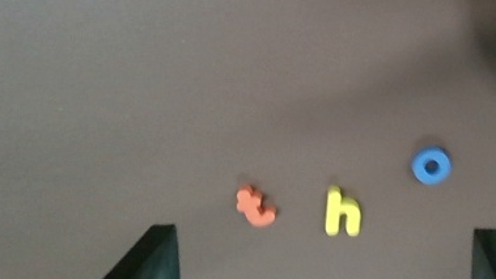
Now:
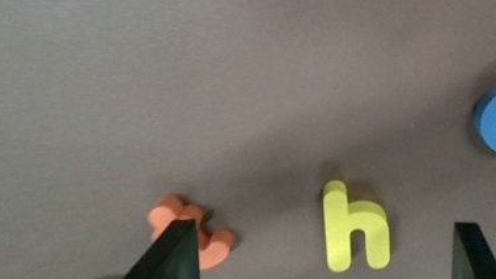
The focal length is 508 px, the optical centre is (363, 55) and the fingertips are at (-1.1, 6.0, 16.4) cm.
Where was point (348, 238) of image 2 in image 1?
[338, 217]
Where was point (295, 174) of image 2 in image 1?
[314, 180]
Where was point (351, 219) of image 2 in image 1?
[341, 207]
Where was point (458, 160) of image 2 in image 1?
[401, 182]
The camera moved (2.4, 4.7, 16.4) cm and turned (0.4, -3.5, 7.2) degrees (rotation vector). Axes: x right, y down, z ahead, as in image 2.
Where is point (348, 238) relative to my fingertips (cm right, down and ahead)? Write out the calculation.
Match in image 1: (338, 217)
Lens distortion: small
Corrected for the turn = (338, 217) rotated by (-0.4, 3.5, -7.2) degrees = (390, 221)
Parallax in x = 390 - 348 = 42 px
Pixels from centre = 390 - 363 = 27 px
Depth = (focal length * move right - pixels from centre * move ahead) / parallax = (508 * 2.4 - 27 * 16.4) / 42 = (1219.2 - 442.8) / 42 = 776.4 / 42 = 18.5 cm
Right of the camera = (x - centre x) * depth / focal length = (348 - 363) * 18.5 / 508 = -0.5 cm
Down from the camera = (y - centre y) * depth / focal length = (238 - 55) * 18.5 / 508 = 6.7 cm
Offset = (right, down, depth) - fingertips = (-0.5, 6.7, 18.5) - (-1.1, 6.0, 16.4) = (0.6, 0.7, 2.1) cm
Between the fingers? no
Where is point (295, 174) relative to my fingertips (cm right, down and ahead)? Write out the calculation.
Match in image 1: (314, 180)
Lens distortion: small
Corrected for the turn = (314, 180) rotated by (-0.4, 3.5, -7.2) degrees = (361, 187)
Parallax in x = 361 - 295 = 66 px
Pixels from centre = 361 - 363 = -2 px
Depth = (focal length * move right - pixels from centre * move ahead) / parallax = (508 * 2.4 - (-2) * 16.4) / 66 = (1219.2 - (-32.8)) / 66 = 1252 / 66 = 19.0 cm
Right of the camera = (x - centre x) * depth / focal length = (295 - 363) * 19.0 / 508 = -2.5 cm
Down from the camera = (y - centre y) * depth / focal length = (174 - 55) * 19.0 / 508 = 4.5 cm
Offset = (right, down, depth) - fingertips = (-2.5, 4.5, 19.0) - (-1.1, 6.0, 16.4) = (-1.4, -1.5, 2.6) cm
Between the fingers? no
